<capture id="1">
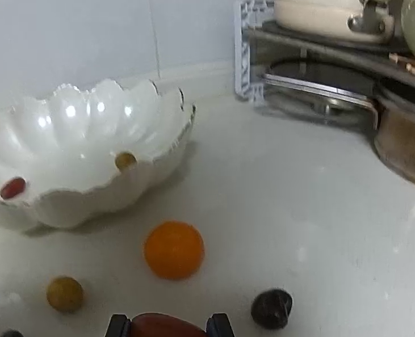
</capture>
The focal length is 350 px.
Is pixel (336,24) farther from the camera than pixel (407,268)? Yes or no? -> Yes.
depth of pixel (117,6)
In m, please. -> 0.460 meters.
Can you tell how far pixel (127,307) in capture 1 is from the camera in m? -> 0.230 meters.
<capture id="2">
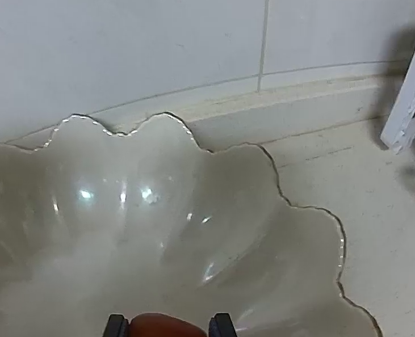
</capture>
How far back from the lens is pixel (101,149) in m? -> 0.226 meters.
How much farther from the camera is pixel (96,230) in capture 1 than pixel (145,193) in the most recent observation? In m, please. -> 0.076 meters.
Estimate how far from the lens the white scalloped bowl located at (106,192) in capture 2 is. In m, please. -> 0.229 meters.
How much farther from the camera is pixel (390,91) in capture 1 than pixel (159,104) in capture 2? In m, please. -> 0.100 meters.
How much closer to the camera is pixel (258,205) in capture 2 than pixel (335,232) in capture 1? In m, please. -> 0.096 meters.
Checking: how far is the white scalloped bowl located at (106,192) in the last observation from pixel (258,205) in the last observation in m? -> 0.101 meters.
